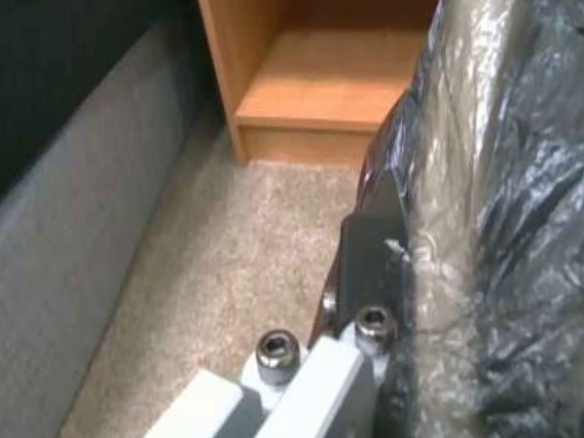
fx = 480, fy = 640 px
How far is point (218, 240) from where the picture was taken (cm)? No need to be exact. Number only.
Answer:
57
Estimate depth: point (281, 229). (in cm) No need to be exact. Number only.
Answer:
56
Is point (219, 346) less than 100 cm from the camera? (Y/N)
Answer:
Y
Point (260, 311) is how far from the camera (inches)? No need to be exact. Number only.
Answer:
19
